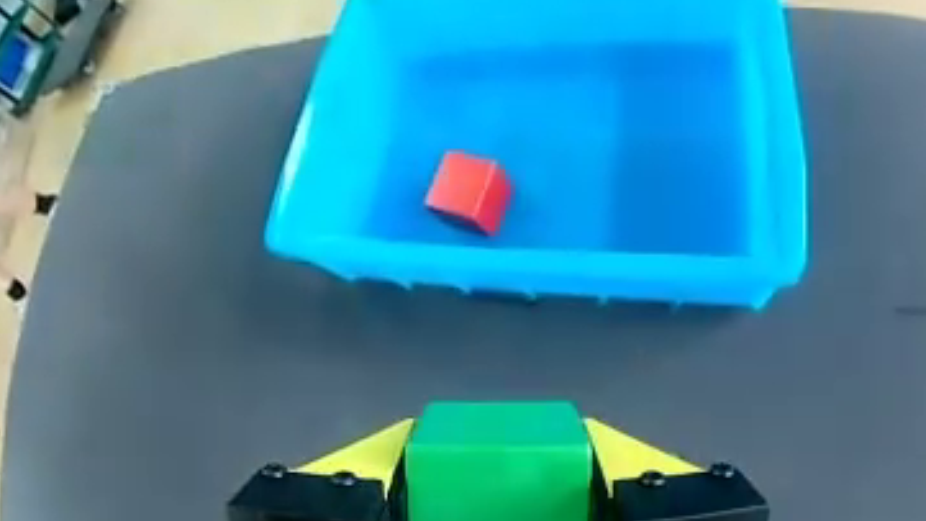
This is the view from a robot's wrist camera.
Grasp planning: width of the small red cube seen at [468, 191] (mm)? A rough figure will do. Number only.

39

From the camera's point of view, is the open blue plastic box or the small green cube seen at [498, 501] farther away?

open blue plastic box

